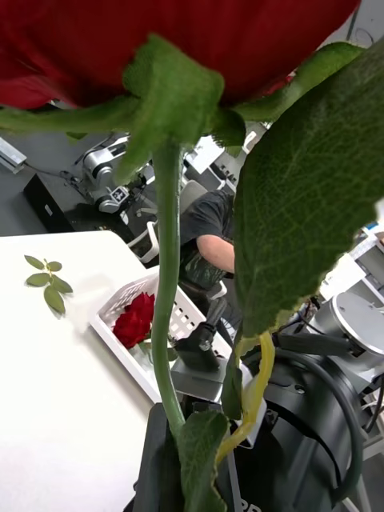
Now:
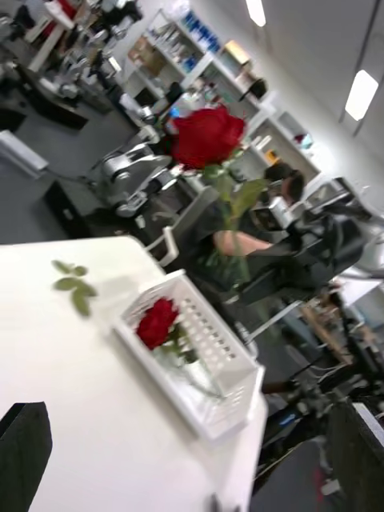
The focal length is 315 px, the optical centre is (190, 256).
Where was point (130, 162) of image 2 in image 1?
[111, 156]
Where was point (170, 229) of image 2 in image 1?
[152, 224]
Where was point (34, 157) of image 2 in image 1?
[12, 150]
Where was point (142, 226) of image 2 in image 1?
[126, 221]
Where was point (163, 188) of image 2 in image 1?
[147, 182]
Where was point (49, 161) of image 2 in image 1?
[27, 155]
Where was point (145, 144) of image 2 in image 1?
[127, 138]
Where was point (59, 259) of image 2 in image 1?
[32, 254]
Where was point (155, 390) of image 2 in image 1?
[134, 389]
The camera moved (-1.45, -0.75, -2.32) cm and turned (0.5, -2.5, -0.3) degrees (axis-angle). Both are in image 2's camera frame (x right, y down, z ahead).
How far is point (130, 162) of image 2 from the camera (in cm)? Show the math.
Same point in image 1: (111, 156)
Lens distortion: small
Corrected for the turn = (111, 156) rotated by (-0.5, 2.5, 0.3) degrees = (126, 160)
Shift in x = 126 - 130 = -4 px, too small to triangulate
Depth by eye ≈ 205.3 cm
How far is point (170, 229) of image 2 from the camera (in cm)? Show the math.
Same point in image 1: (152, 224)
Lens distortion: small
Corrected for the turn = (152, 224) rotated by (-0.5, 2.5, 0.3) degrees = (166, 227)
Shift in x = 166 - 170 = -4 px, too small to triangulate
Depth by eye ≈ 159.2 cm
